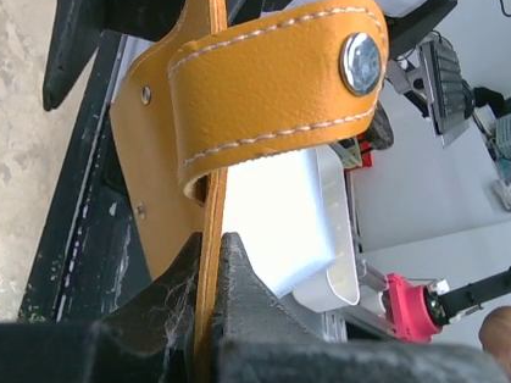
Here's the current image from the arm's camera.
the shiny metal snap at pixel column 355, row 49 left-right relation to gripper ... right
sensor-to-shiny metal snap at pixel column 355, row 49 distance (metres) ... 0.089
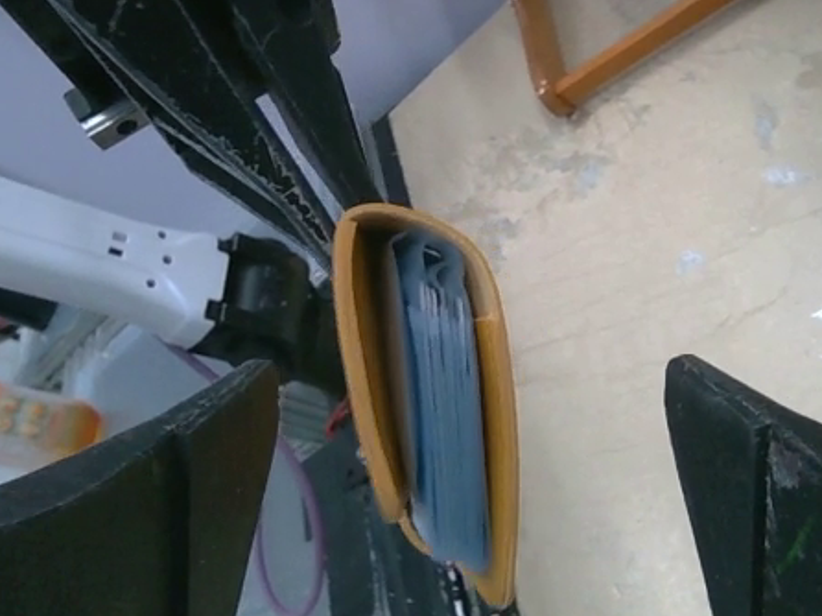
the orange leather at pixel column 365, row 225 left-right relation to gripper ... left
sensor-to-card holder at pixel column 456, row 511 distance (metres) ... 0.143
